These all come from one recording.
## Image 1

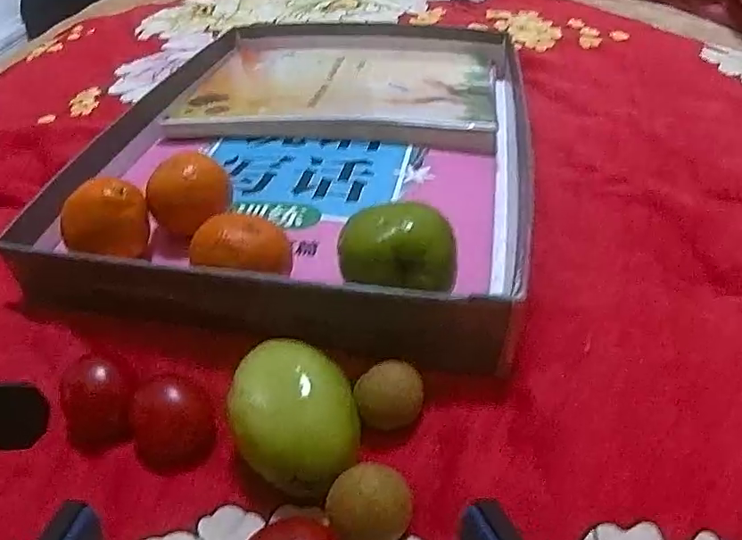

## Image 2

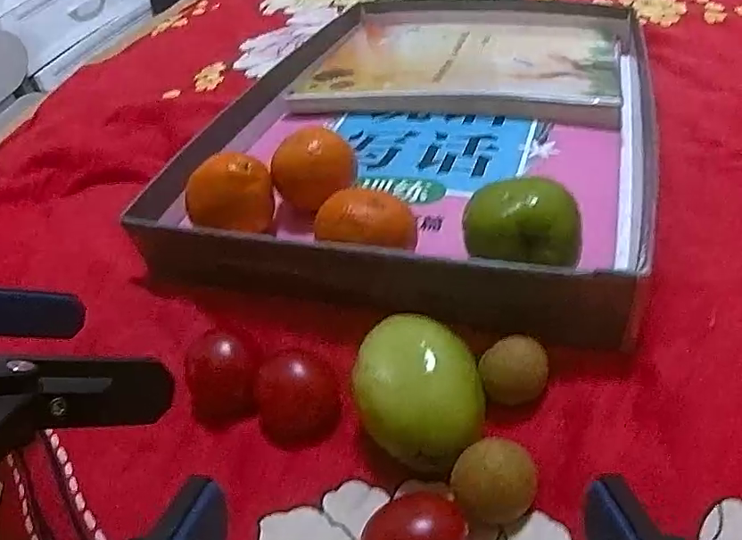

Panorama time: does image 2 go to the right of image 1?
No
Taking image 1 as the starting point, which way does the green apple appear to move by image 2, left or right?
Right
